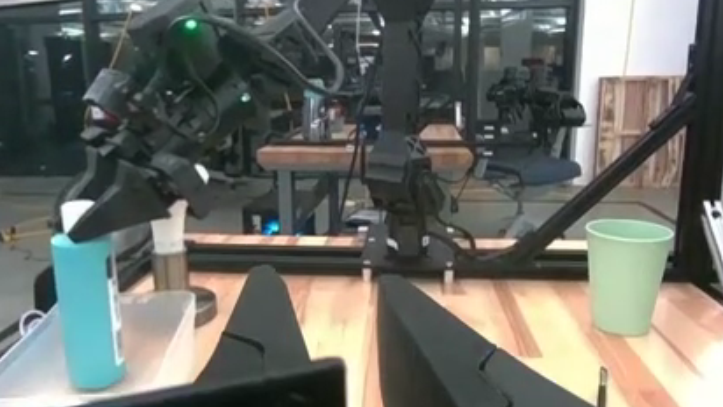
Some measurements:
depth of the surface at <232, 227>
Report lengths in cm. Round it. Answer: 372 cm
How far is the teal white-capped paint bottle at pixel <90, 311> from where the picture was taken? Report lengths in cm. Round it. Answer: 47 cm
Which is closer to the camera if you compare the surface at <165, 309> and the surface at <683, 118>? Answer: the surface at <165, 309>
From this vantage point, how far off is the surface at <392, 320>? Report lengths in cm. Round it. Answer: 9 cm
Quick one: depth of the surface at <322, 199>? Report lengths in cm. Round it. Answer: 301 cm
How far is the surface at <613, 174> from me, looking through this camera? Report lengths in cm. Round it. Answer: 73 cm
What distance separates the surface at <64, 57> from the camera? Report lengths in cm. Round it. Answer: 410 cm
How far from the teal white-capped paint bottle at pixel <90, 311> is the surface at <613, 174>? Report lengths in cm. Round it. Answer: 62 cm
